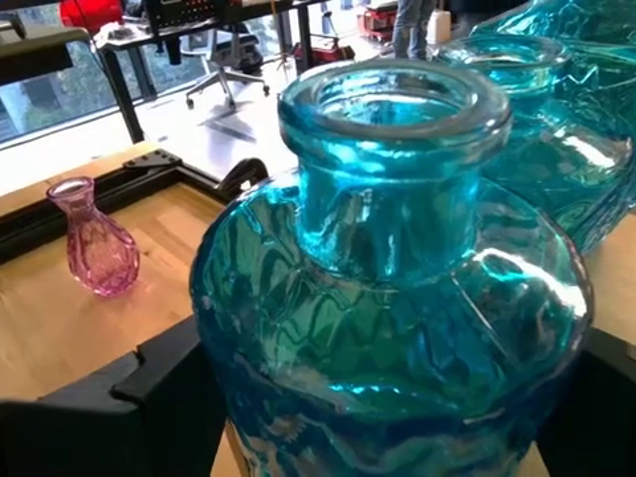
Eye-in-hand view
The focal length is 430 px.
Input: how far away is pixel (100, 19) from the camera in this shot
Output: 87.6 in.
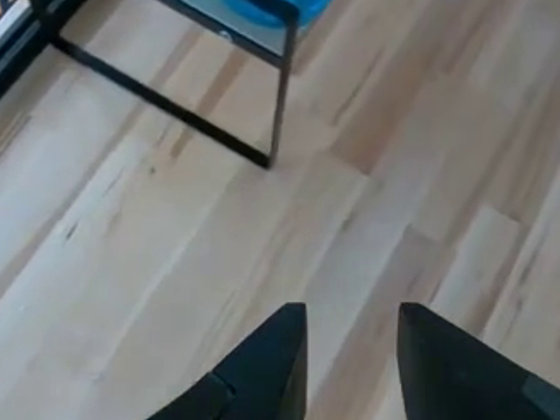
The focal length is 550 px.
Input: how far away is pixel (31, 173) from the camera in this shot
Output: 16.6 in.
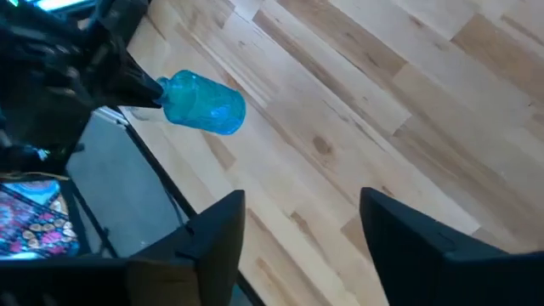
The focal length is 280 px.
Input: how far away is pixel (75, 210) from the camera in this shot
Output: 77.1 in.
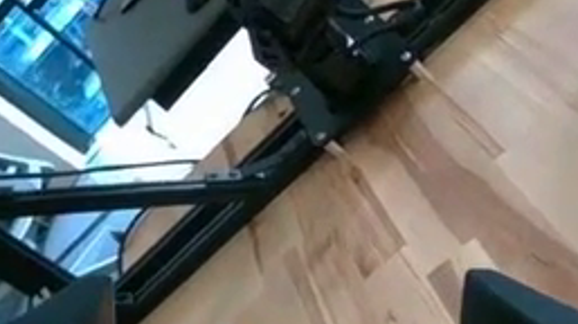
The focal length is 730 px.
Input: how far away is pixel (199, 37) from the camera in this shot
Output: 40.4 in.
